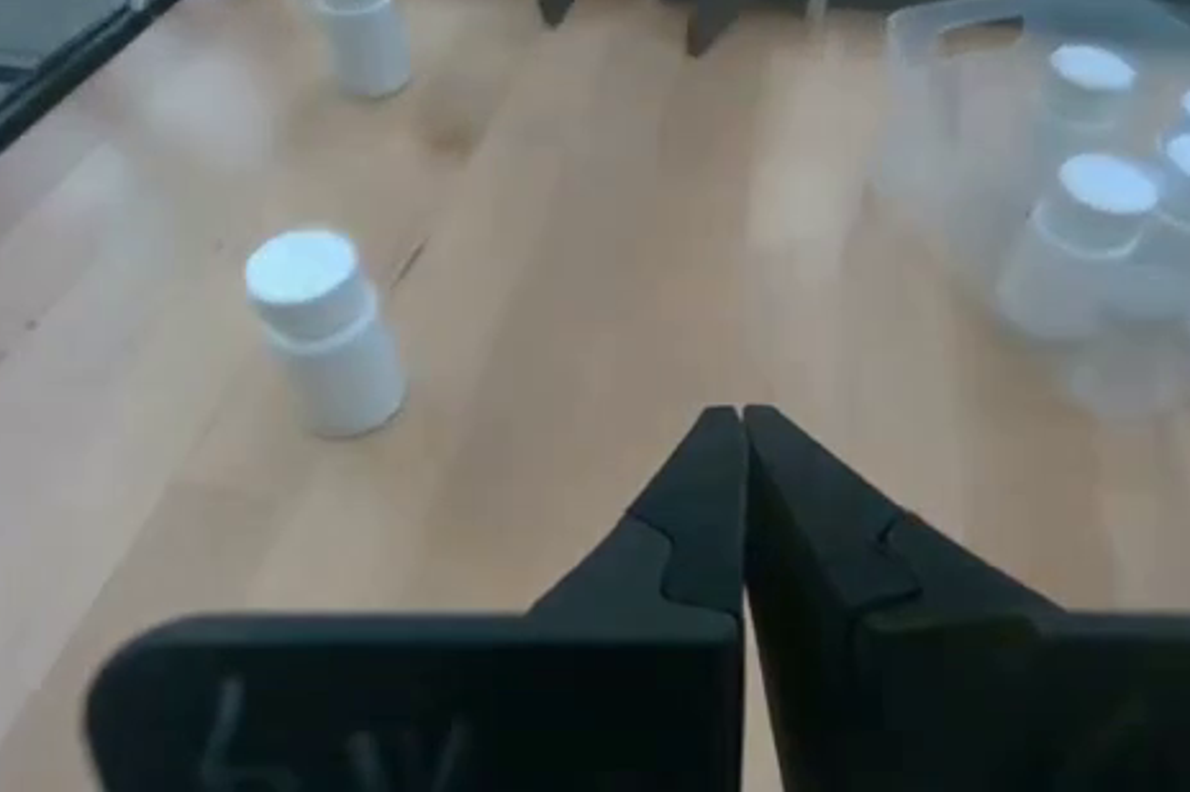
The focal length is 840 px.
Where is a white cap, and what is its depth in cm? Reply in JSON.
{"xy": [306, 280], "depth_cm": 26.7}
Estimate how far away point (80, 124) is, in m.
0.43
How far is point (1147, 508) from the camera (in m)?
0.30
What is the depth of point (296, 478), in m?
0.30
